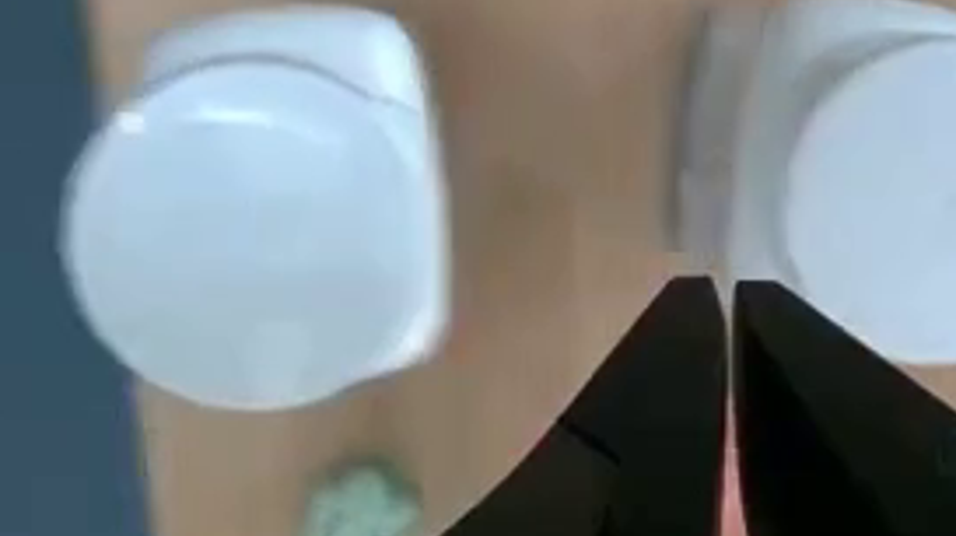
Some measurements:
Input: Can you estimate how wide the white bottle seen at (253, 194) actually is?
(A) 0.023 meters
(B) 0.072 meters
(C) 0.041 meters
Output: C
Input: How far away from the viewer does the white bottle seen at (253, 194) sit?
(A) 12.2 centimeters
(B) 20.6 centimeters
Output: A
